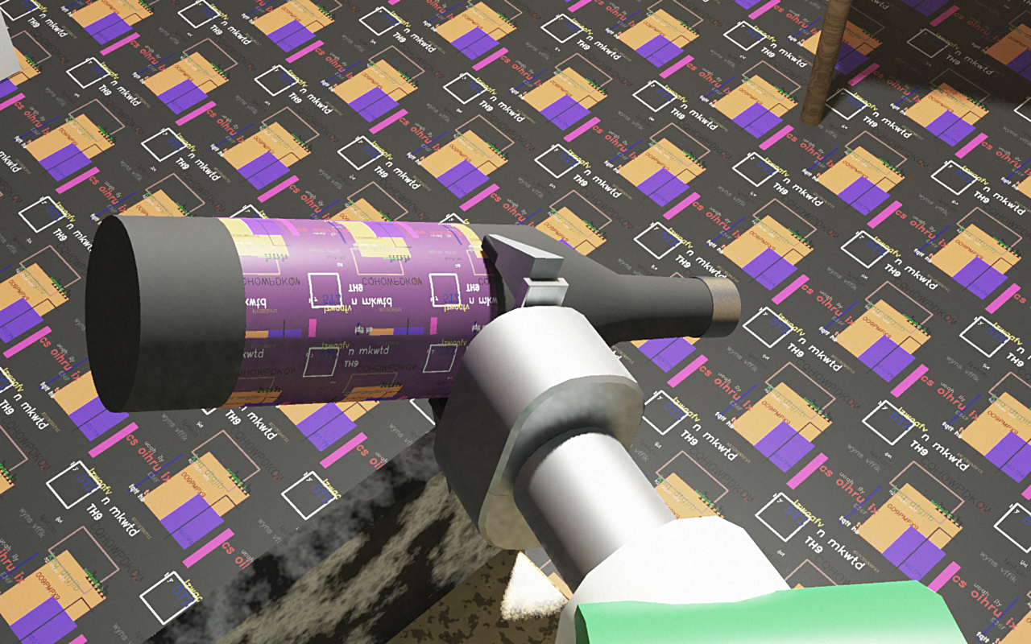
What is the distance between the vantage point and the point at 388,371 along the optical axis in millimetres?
579

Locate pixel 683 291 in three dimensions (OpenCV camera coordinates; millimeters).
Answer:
(80, -15, 678)

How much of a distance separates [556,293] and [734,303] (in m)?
0.154

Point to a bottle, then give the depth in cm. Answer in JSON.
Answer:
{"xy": [333, 308], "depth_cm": 55.6}

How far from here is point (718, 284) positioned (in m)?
0.692

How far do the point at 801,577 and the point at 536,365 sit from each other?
1029 millimetres

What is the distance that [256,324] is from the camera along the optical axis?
540mm

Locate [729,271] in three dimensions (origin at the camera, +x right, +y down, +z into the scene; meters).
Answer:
(0.260, -0.061, 1.737)

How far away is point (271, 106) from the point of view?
6.223ft

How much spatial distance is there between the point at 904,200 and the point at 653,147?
32.6cm

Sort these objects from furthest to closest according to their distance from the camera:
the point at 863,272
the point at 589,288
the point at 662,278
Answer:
the point at 863,272
the point at 662,278
the point at 589,288

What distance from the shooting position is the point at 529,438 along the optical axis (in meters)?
0.535

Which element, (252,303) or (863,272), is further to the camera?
(863,272)

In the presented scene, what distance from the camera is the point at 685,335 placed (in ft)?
2.257

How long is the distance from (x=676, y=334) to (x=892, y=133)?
1.297 metres

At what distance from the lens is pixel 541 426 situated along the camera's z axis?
0.534 metres

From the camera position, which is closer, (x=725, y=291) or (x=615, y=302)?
(x=615, y=302)

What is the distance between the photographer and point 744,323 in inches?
66.54
